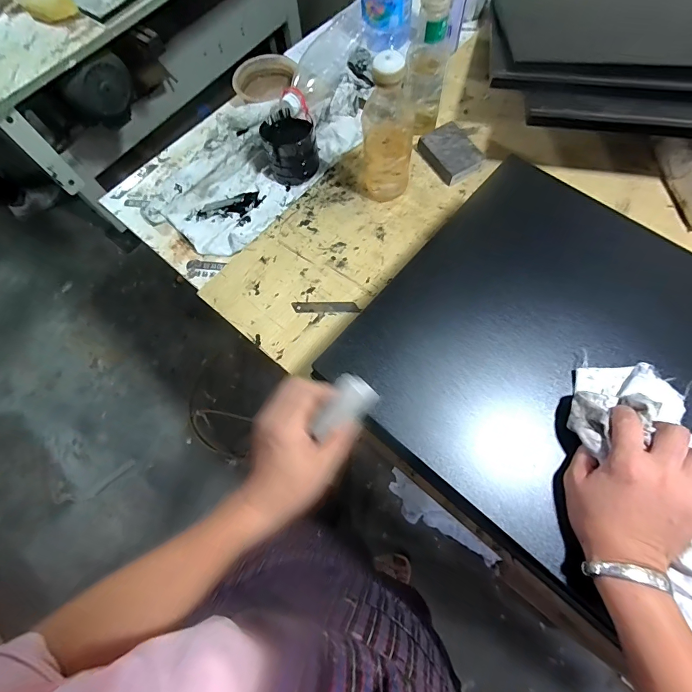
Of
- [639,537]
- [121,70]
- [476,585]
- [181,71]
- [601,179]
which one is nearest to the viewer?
[639,537]

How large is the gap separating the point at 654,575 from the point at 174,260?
70.5 cm

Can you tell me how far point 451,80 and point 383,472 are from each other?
1.106 metres

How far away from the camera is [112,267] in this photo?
1.693m

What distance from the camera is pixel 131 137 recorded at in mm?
1360

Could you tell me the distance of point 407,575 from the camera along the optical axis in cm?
123.0

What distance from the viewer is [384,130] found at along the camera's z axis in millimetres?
500

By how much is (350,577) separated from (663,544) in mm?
304

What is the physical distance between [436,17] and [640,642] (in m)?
0.716

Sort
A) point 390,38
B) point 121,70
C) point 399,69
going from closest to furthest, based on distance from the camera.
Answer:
point 399,69 → point 390,38 → point 121,70

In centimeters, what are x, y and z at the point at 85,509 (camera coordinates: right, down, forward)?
(-102.8, 64.7, 146.8)

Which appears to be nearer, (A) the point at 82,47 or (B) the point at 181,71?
(A) the point at 82,47

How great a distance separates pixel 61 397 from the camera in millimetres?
1568

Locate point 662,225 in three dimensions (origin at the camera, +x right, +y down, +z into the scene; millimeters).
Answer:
(505, -192, 593)

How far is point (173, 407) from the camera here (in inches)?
62.18

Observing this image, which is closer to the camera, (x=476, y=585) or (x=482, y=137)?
(x=482, y=137)

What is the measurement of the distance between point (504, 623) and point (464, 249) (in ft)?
4.003

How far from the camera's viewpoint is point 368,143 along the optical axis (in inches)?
21.08

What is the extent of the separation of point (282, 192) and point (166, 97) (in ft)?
3.770

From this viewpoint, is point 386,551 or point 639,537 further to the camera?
point 386,551

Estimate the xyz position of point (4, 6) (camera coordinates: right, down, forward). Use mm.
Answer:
(-788, -784, 858)

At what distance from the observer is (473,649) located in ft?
3.782

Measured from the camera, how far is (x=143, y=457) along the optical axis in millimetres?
1489
